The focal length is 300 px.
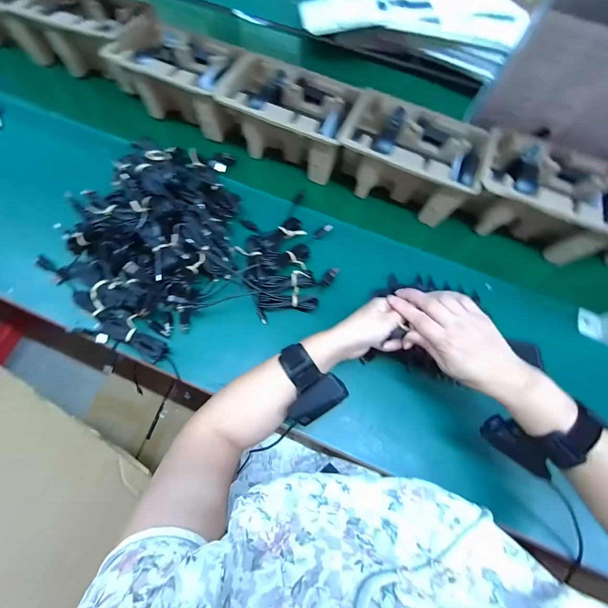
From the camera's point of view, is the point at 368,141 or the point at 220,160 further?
the point at 220,160

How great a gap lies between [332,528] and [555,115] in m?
0.729

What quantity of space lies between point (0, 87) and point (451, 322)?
47.74 inches

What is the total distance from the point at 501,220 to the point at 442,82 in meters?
0.405

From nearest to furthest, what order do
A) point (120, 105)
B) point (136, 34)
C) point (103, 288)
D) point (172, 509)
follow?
point (172, 509), point (103, 288), point (136, 34), point (120, 105)

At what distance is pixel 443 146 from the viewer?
51.1 cm

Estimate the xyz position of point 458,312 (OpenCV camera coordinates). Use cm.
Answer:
(17.7, 0.9, 35.7)

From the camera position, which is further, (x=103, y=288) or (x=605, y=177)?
(x=605, y=177)

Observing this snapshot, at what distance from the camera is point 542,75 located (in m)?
0.476

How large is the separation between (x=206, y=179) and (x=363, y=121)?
11.80 inches

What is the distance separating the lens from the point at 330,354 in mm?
368

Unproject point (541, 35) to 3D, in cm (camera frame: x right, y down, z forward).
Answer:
(34.7, -39.6, 45.2)

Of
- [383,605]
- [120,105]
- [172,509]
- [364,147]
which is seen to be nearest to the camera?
[383,605]

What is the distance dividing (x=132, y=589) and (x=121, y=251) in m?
0.374

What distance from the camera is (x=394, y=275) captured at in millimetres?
495

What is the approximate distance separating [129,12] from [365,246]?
0.648 metres

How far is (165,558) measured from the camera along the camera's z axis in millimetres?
210

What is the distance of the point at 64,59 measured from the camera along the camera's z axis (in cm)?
58.5

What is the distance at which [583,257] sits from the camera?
522 mm

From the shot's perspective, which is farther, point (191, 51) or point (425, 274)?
point (191, 51)

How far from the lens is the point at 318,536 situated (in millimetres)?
227

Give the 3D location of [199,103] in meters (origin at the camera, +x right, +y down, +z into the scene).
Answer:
(-0.186, -0.357, 0.512)

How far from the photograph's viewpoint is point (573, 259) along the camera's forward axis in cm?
53.1
